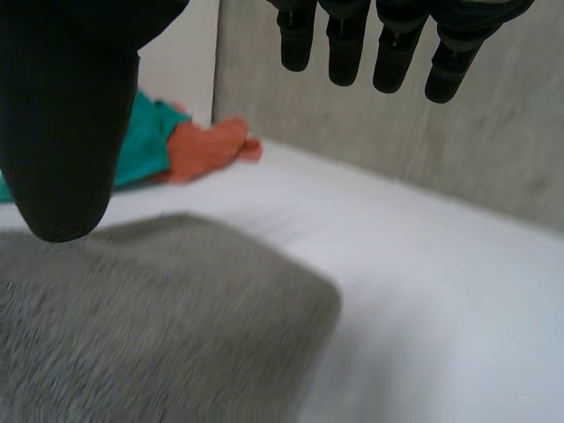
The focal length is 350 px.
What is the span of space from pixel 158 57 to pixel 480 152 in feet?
2.321

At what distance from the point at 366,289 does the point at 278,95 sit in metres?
0.631

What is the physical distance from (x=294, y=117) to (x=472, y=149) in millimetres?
393

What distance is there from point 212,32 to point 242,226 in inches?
26.99

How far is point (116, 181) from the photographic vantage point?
450 mm

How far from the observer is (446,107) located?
625 millimetres

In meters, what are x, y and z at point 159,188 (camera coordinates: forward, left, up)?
(0.486, 0.168, 0.029)

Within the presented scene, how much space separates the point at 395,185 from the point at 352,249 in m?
0.336

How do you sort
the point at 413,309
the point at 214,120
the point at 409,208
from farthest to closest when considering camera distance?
the point at 214,120 → the point at 409,208 → the point at 413,309

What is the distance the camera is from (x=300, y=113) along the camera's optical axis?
819mm

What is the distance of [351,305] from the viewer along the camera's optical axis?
0.304 metres

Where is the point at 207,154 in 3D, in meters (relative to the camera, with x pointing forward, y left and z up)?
(0.569, 0.117, 0.089)

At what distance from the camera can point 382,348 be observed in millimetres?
262

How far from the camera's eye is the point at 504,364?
0.864ft

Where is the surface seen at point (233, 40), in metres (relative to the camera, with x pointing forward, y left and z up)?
(0.891, 0.116, 0.432)

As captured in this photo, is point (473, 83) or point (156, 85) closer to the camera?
point (473, 83)

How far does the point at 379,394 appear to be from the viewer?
0.734 feet

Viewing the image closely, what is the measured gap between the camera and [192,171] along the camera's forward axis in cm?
52.2

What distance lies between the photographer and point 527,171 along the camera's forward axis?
57.2 cm

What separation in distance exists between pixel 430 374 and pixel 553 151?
0.492 m

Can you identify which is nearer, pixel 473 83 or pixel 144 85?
pixel 473 83

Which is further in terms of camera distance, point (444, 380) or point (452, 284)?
point (452, 284)

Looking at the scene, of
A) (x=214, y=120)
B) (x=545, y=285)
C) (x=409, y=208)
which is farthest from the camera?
(x=214, y=120)
